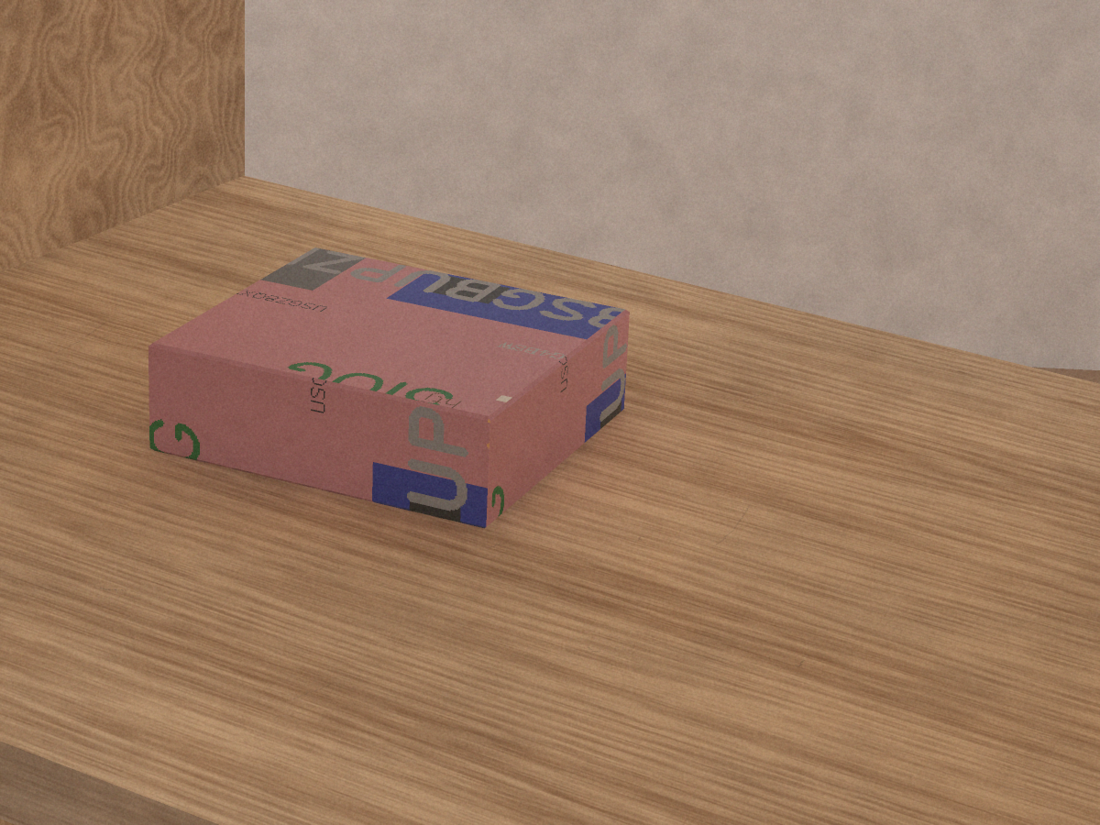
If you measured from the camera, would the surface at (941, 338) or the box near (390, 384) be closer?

The box near (390, 384) is in front.

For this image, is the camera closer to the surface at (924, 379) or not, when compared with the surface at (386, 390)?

no

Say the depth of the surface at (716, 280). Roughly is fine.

The depth is 3477mm.

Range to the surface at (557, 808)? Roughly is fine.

Estimated at 501mm.

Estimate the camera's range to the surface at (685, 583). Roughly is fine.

Maybe 589mm.

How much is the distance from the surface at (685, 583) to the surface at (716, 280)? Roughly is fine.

Approximately 2900mm.

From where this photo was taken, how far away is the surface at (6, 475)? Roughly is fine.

Roughly 625mm.

